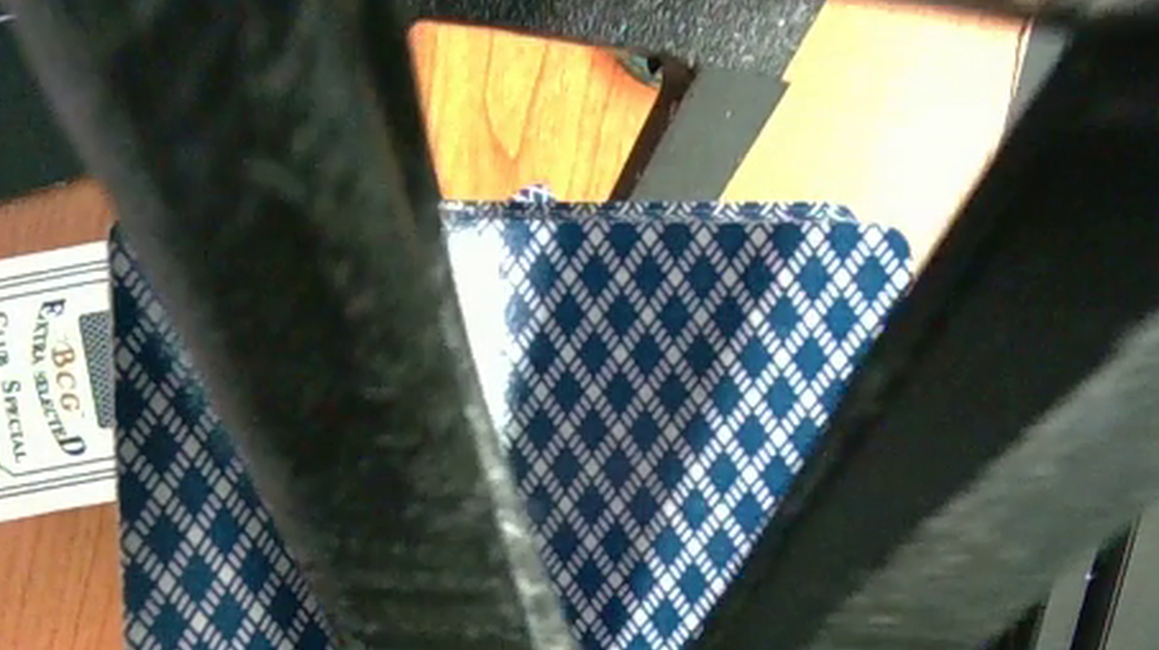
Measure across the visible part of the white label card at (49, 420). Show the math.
True size ≈ 6.4 cm
Opposite edges: (19, 258), (66, 509)
Size in pixels = √((66 - 19)² + (509 - 258)²) = 255 px
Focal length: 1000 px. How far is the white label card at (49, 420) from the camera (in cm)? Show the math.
Depth = focal length × true size / size in pixels = 1000 × 6.4 / 255 = 25.1 cm
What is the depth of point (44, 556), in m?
0.27
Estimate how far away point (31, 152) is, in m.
0.26
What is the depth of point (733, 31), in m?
0.12
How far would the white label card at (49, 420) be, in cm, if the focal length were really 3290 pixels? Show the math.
Depth = focal length × true size / size in pixels = 3290 × 6.4 / 255 = 82.6 cm
